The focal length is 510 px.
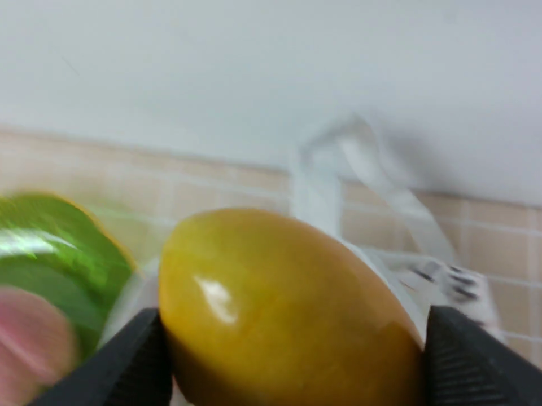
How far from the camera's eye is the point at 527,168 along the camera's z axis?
0.34m

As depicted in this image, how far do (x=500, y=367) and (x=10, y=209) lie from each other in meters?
0.35

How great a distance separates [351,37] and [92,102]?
0.661 ft

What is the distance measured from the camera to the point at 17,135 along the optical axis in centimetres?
41.7

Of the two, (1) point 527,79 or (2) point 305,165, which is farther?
(2) point 305,165

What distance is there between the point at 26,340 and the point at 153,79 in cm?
17.1

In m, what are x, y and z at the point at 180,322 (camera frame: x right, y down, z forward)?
(-0.018, 0.024, 0.100)

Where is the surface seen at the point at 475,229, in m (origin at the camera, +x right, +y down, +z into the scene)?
(0.155, 0.020, 0.389)

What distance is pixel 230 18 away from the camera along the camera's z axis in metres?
0.26

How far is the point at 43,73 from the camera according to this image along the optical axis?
1.135 feet

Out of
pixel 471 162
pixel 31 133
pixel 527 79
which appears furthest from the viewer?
pixel 31 133

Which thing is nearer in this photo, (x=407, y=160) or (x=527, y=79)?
(x=527, y=79)

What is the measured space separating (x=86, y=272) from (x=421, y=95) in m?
0.24

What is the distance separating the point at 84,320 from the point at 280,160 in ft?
0.59

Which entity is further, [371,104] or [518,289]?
[518,289]

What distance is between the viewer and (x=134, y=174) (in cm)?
40.3

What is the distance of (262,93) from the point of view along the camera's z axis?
316 mm

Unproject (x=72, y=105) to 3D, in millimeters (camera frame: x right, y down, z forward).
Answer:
(-146, -72, 379)

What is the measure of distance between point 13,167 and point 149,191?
10.9 cm

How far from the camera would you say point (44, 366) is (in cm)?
28.0

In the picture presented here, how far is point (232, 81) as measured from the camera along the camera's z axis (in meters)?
0.31

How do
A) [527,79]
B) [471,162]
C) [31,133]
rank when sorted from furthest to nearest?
[31,133]
[471,162]
[527,79]

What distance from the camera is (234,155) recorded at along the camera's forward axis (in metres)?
0.40
